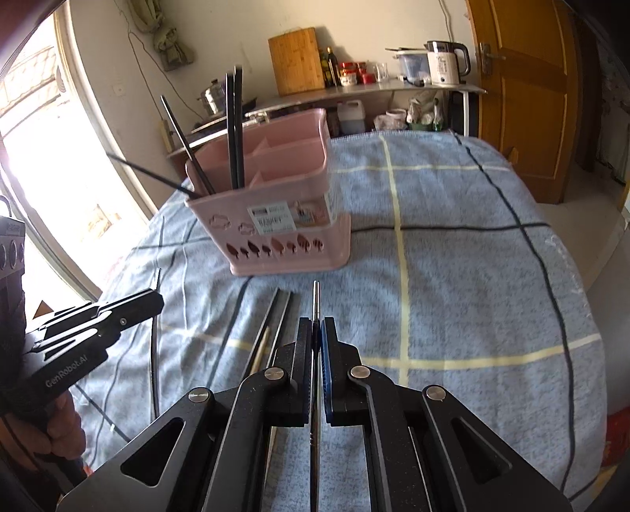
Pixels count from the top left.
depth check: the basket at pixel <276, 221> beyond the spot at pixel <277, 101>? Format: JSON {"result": false}
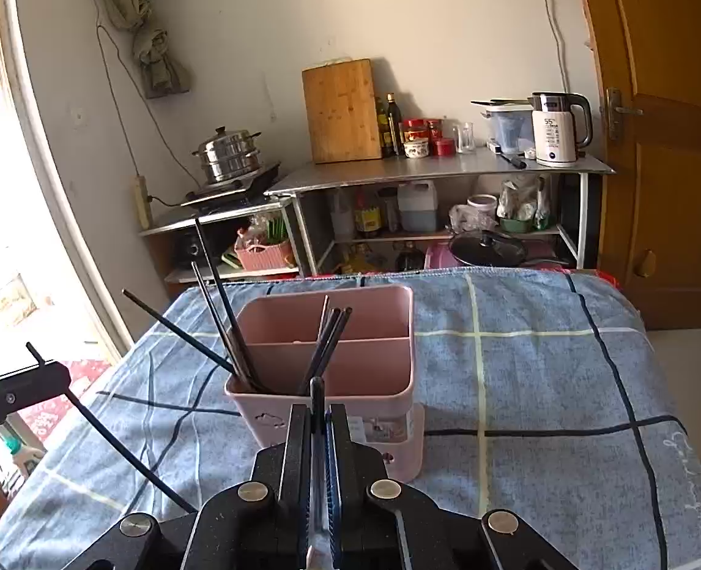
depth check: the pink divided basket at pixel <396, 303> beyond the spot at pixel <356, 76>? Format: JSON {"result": false}
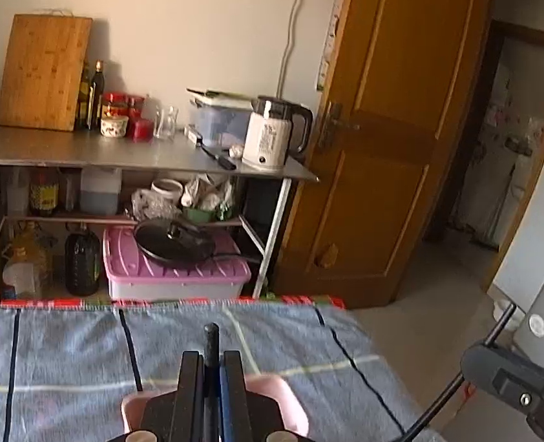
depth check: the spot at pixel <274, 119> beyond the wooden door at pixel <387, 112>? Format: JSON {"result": false}
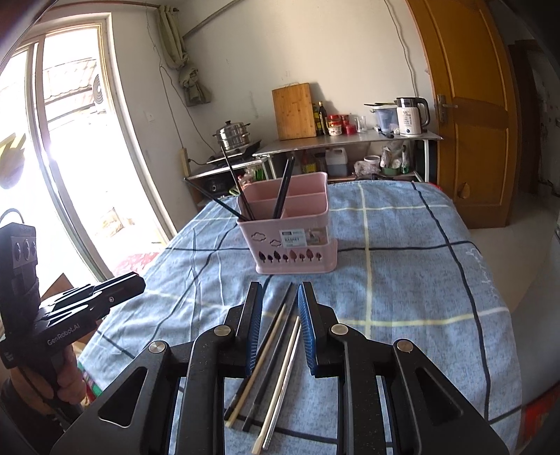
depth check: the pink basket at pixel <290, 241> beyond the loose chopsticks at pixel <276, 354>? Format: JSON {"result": true}
